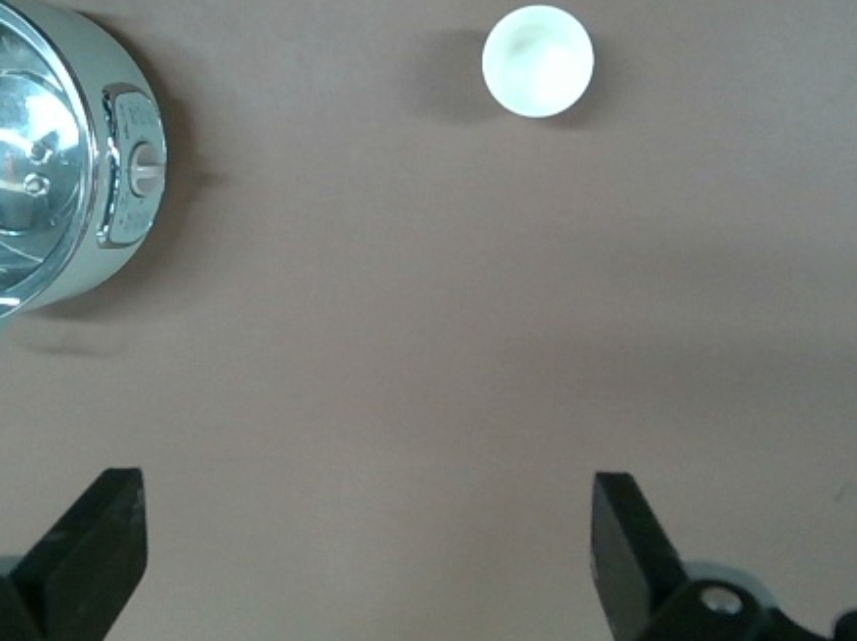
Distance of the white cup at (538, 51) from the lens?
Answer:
Approximately 22.1in.
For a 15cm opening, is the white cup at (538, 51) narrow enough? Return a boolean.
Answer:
True
